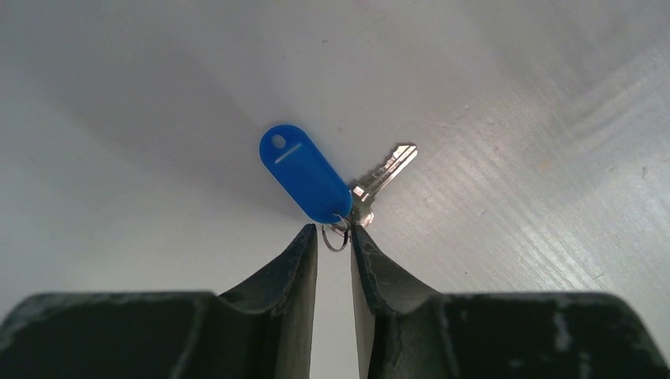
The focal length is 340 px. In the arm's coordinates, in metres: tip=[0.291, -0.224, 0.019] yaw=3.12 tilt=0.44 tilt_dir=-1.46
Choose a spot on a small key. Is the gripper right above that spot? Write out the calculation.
Small key: at (378, 178)
Where the gripper would land: (333, 225)
Offset right in the image ~ 0.020 m
Offset up in the image ~ 0.022 m
Image right, in the arm's axes = (cos(yaw), sin(yaw)) = (cos(3.12), sin(3.12)) = (-1.000, 0.022)
Image up, in the arm's axes = (-sin(yaw), cos(yaw)) = (-0.022, -1.000)
Move = offset right * image right + offset up * image up = 0.020 * (-1.000, 0.022) + 0.022 * (-0.022, -1.000) = (-0.020, -0.022) m
New position = tip + move = (0.291, -0.224) + (-0.020, -0.022) = (0.271, -0.246) m
Distance to move = sqrt((-0.020)**2 + (-0.022)**2) = 0.030 m
Lined up (within 0.02 m)? 0.030 >= 0.02, so no
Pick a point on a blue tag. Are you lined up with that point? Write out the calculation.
Blue tag: at (294, 161)
Where the gripper would land: (333, 225)
Offset right in the image ~ -0.017 m
Offset up in the image ~ 0.031 m
Image right, in the arm's axes = (cos(yaw), sin(yaw)) = (cos(3.12), sin(3.12)) = (-1.000, 0.022)
Image up, in the arm's axes = (-sin(yaw), cos(yaw)) = (-0.022, -1.000)
Move = offset right * image right + offset up * image up = -0.017 * (-1.000, 0.022) + 0.031 * (-0.022, -1.000) = (0.016, -0.031) m
New position = tip + move = (0.291, -0.224) + (0.016, -0.031) = (0.307, -0.255) m
Distance to move = sqrt(0.016**2 + (-0.031)**2) = 0.035 m
Lined up (within 0.02 m)? 0.035 >= 0.02, so no
